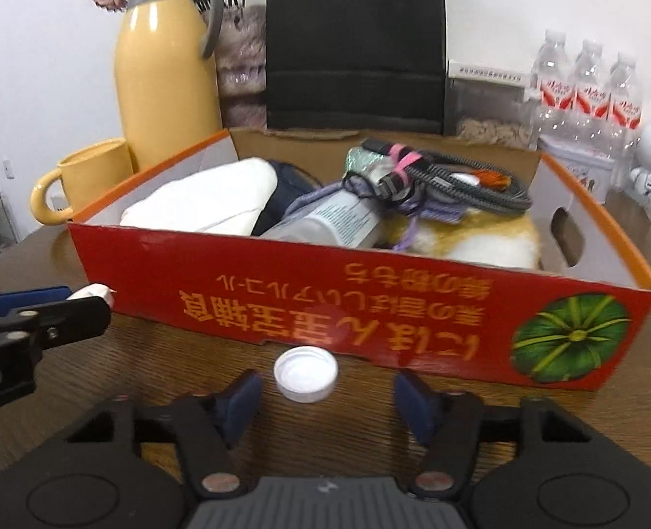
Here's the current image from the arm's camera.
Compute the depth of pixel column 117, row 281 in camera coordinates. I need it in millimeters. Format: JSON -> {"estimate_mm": 200}
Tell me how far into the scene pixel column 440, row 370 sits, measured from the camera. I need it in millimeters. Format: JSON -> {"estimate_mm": 168}
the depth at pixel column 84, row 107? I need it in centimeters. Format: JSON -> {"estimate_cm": 76.6}
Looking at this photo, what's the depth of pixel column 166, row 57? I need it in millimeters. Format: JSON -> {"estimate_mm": 357}
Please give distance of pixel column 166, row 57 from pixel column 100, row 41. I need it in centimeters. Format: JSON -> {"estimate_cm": 55.5}
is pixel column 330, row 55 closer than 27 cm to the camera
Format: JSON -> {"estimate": false}
